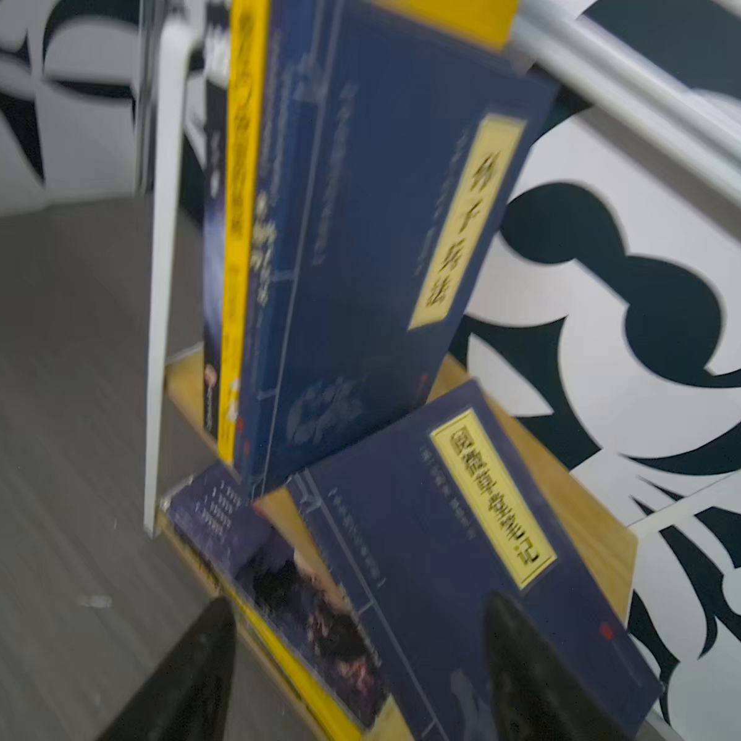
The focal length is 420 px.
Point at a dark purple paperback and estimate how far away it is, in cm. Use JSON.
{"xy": [215, 518], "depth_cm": 31.5}
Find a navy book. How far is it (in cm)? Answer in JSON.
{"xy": [430, 518], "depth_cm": 22.7}
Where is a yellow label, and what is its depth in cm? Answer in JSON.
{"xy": [471, 459], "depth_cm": 25.2}
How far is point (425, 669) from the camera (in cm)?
19.4
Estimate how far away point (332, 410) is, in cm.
20.9
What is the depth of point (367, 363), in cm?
20.6
